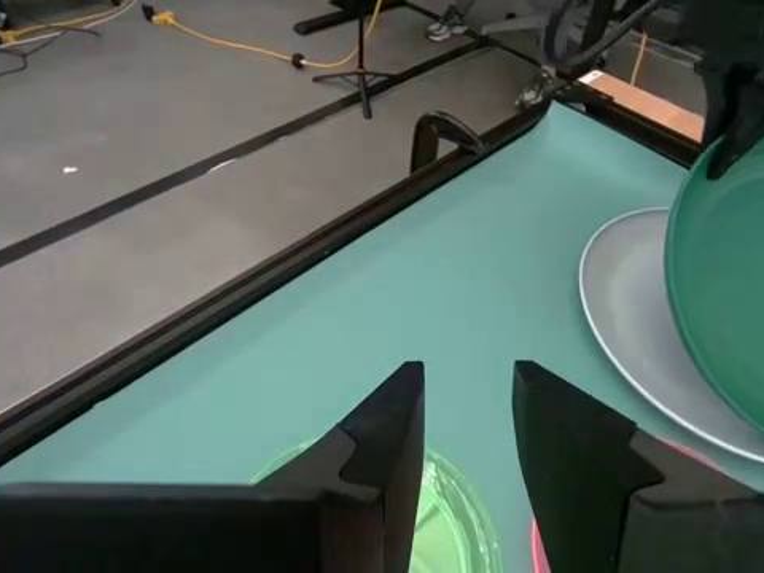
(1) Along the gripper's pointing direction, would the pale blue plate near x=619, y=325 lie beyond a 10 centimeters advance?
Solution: Yes
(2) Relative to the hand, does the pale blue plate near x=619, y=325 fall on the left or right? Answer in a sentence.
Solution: Measured against the claw, the pale blue plate near x=619, y=325 lies right.
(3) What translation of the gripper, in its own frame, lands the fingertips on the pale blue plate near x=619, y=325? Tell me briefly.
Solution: You'd move 14.9 centimeters right, 10.9 centimeters down and 27.9 centimeters forward.
